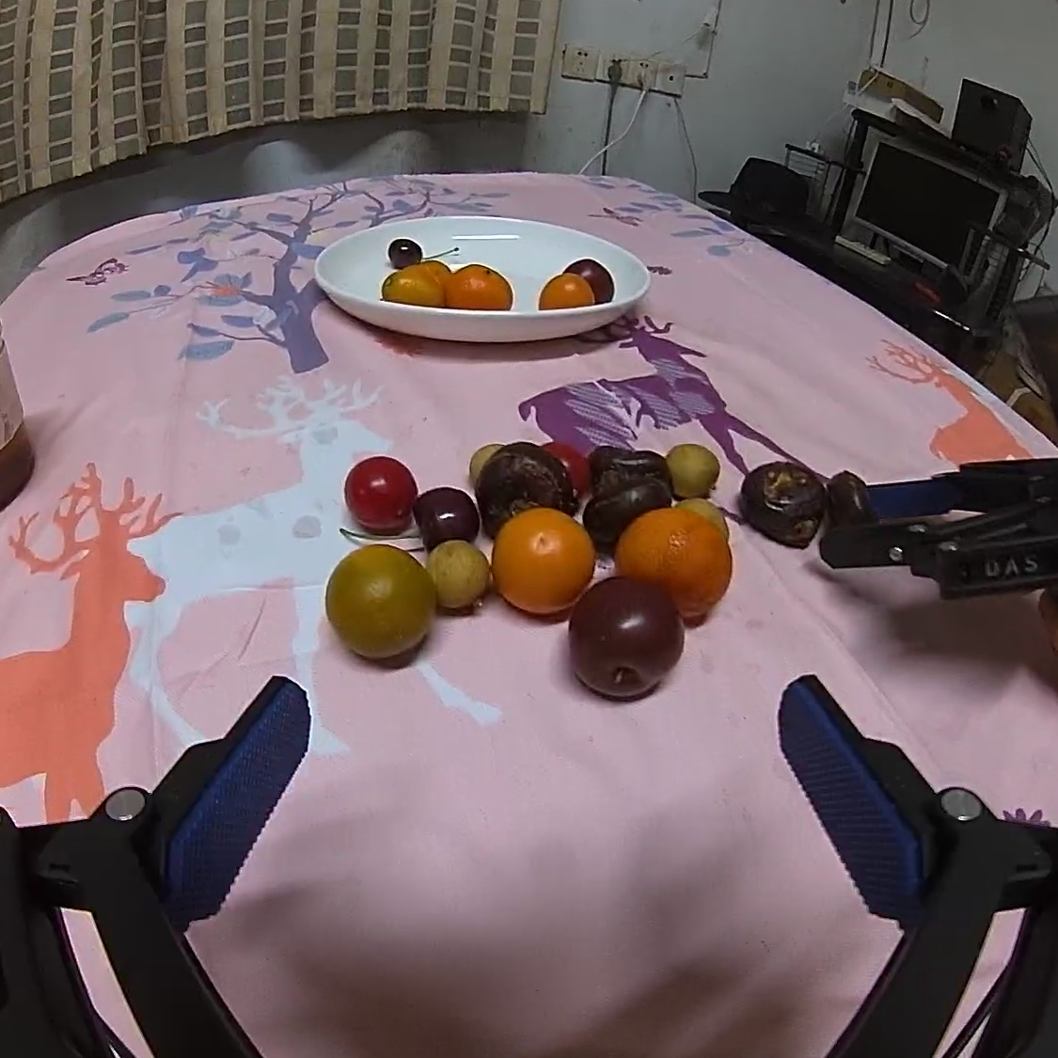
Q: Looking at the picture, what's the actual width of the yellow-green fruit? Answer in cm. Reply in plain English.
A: Looks like 3.7 centimetres.
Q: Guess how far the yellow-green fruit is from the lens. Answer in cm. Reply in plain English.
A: About 17.4 centimetres from the camera.
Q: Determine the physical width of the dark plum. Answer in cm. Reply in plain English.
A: I'd put it at 3.7 centimetres.
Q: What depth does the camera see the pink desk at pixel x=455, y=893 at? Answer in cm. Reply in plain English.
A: 13.6 centimetres, roughly.
